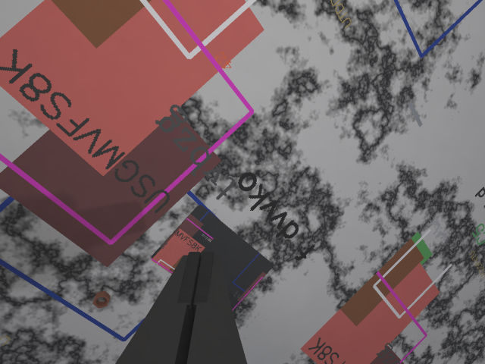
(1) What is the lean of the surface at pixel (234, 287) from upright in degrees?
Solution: Approximately 90°
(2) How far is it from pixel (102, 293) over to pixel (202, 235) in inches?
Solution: Approximately 3 in
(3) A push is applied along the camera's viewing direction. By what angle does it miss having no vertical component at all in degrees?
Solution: Approximately 67°
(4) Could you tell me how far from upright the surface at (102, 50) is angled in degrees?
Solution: Approximately 90°
